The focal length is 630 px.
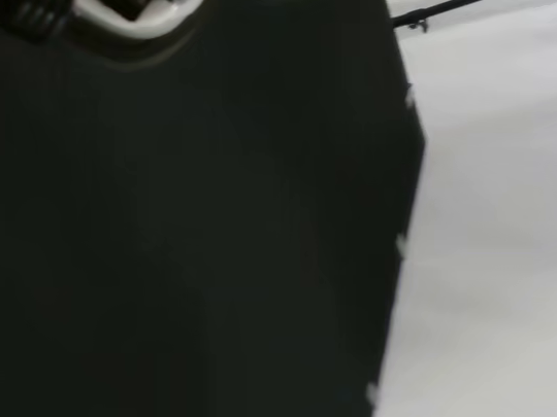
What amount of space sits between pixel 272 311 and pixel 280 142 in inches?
6.67

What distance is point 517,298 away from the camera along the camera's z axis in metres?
0.872

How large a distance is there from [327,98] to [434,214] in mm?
365

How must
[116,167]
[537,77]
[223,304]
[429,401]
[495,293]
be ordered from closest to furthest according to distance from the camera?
1. [116,167]
2. [223,304]
3. [429,401]
4. [495,293]
5. [537,77]

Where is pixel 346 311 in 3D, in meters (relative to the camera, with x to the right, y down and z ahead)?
(0.082, 0.126, 0.771)

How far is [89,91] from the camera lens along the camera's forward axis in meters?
0.403

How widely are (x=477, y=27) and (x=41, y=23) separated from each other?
1119 mm

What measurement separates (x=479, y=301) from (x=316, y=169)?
1.133 ft

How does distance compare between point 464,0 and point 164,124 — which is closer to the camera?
point 164,124

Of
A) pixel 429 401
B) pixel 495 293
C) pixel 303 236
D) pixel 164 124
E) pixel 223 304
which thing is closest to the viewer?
pixel 164 124

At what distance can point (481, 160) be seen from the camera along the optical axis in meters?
1.069

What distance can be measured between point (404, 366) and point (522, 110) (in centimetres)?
52.0

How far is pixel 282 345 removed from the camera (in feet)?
2.037

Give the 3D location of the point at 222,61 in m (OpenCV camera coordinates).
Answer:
(-0.049, -0.128, 0.545)

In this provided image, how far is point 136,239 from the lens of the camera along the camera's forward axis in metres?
0.437

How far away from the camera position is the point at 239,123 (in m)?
0.568

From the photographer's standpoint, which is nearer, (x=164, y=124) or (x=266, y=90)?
(x=164, y=124)

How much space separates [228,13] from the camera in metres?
0.557

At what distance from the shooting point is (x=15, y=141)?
1.154ft

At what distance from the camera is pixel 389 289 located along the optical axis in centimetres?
92.2

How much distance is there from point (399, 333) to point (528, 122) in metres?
0.451

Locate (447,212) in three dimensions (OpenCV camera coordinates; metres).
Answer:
(0.271, 0.007, 1.020)

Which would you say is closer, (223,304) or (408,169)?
(223,304)
